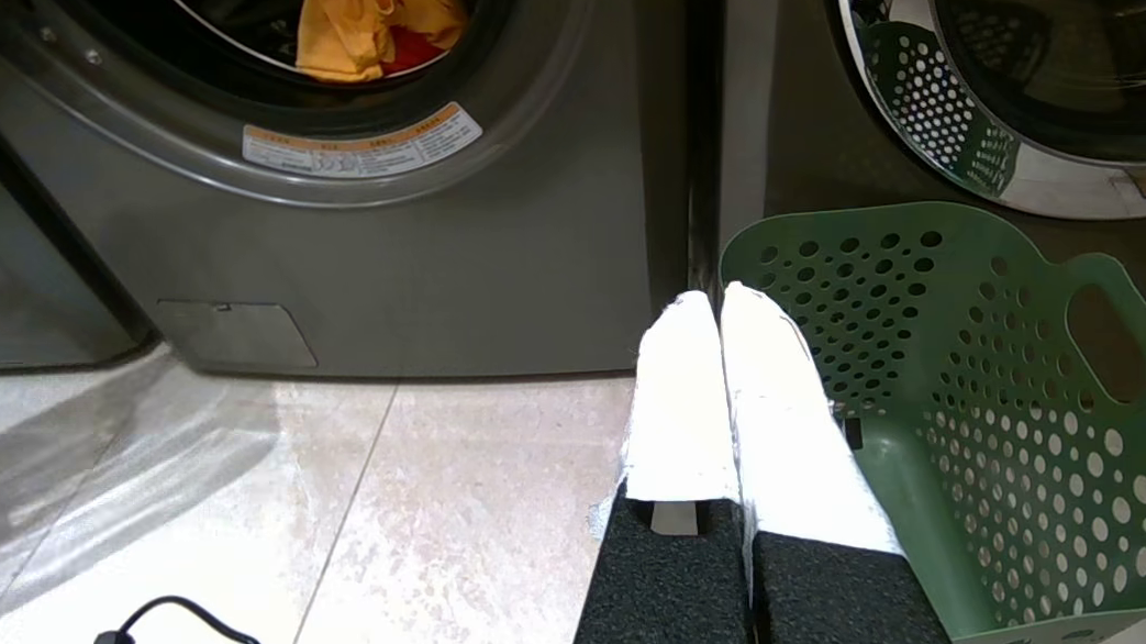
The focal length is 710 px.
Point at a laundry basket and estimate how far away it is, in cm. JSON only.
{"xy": [1008, 436], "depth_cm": 67.0}
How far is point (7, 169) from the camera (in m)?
0.799
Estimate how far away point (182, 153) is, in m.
0.705
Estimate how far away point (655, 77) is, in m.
0.648
